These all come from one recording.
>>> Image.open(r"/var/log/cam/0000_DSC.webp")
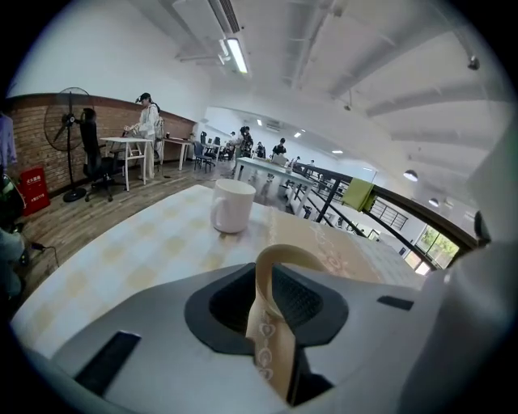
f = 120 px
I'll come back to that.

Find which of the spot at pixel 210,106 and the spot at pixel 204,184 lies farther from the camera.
The spot at pixel 210,106.
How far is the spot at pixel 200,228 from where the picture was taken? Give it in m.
0.2 metres.
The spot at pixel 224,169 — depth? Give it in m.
4.2 metres.
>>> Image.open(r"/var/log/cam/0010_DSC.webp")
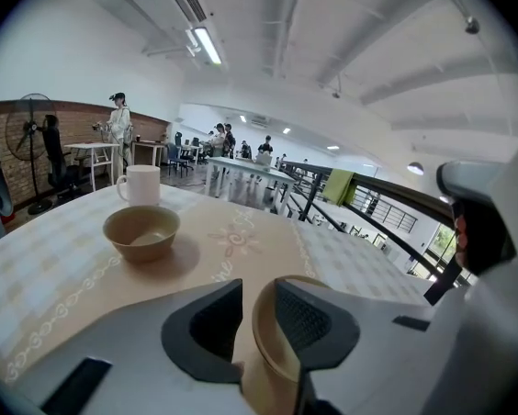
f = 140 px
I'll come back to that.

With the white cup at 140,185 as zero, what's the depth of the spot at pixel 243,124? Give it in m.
5.7 metres.
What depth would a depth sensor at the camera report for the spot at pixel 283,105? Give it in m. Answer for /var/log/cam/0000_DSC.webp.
3.2 metres.
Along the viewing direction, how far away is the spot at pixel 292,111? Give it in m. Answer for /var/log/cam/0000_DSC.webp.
3.2 metres.
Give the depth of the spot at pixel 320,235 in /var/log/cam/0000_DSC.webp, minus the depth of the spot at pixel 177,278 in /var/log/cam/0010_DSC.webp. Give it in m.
0.2 metres.
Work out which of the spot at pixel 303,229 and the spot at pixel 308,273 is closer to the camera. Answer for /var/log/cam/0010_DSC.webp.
The spot at pixel 308,273.
